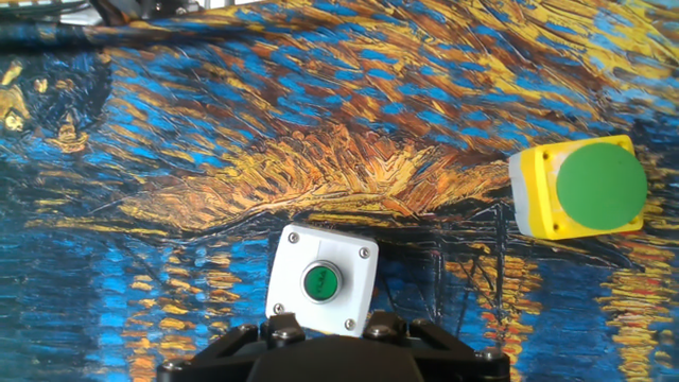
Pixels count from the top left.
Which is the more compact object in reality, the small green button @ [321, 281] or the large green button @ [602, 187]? small green button
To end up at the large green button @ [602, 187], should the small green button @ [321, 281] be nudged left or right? right
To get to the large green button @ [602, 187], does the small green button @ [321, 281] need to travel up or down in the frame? up
